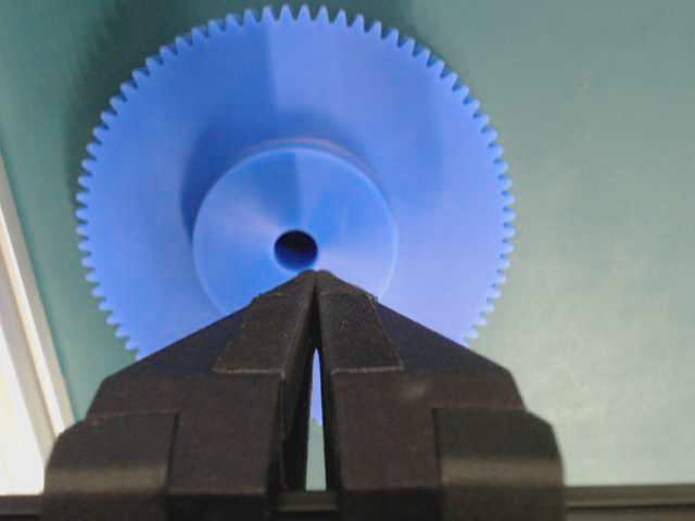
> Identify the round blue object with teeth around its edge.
It is a plastic gear.
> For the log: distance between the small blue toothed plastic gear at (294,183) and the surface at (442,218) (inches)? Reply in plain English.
About 1.7 inches.
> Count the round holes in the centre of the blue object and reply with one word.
One
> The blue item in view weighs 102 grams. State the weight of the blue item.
The blue item weighs 102 grams.
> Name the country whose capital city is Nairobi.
Nairobi is the capital of Kenya.
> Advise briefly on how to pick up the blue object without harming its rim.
Grip it by the raised central hub.
